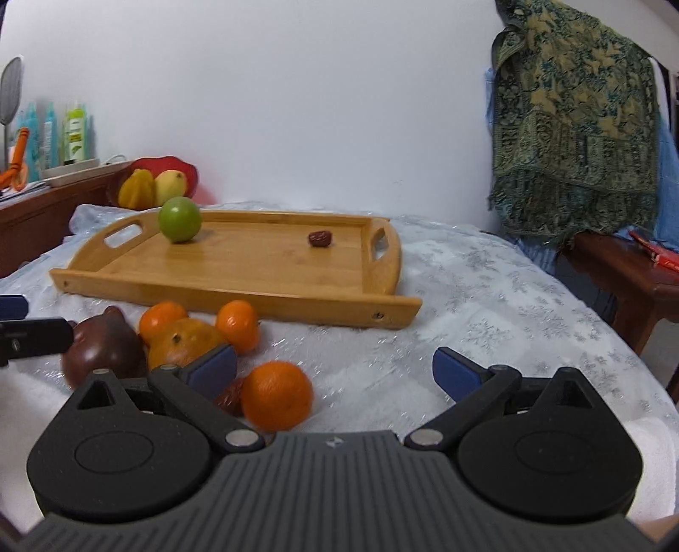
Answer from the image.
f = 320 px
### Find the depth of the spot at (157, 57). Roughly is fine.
61 cm

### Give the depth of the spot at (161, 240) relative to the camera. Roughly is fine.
38 cm

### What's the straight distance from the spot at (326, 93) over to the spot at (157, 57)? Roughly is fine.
49 cm

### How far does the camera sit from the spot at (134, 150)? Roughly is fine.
71 cm

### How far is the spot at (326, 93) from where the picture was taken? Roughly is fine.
65 cm

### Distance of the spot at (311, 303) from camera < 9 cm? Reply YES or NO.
NO

